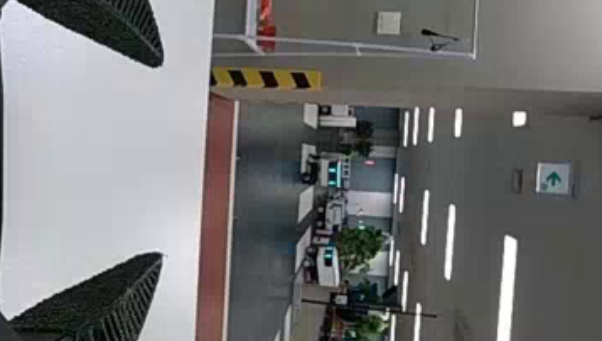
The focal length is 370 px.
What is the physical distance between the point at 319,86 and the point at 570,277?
2.427 m

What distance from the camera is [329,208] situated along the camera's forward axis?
949.9 cm

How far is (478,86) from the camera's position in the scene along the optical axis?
1.895 m

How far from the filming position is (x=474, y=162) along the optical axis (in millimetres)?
5188

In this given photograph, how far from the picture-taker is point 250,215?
3893 millimetres

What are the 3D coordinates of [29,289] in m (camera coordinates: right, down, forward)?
(-0.217, 0.095, 0.297)

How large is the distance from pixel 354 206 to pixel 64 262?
10286 millimetres

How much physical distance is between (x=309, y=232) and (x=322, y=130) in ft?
9.955

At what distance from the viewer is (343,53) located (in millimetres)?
1903

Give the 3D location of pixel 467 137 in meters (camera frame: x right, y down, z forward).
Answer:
(2.582, -0.510, 5.561)

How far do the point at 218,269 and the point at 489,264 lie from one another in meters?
3.250

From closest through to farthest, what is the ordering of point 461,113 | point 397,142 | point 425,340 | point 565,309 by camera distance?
1. point 565,309
2. point 461,113
3. point 425,340
4. point 397,142

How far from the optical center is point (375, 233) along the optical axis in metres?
9.404

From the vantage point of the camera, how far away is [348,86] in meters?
2.052

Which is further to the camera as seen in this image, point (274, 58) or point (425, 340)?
point (425, 340)

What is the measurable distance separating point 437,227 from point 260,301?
440.2 centimetres

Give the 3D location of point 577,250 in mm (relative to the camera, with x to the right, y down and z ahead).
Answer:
(2050, 595, 2656)

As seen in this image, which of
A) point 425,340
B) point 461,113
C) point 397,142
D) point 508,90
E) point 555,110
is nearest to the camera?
point 508,90

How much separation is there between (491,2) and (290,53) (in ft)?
3.605

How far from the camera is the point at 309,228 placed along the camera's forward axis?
8103mm

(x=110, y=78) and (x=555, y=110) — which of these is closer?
(x=110, y=78)

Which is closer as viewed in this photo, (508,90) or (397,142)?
(508,90)

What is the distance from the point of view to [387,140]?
10103mm
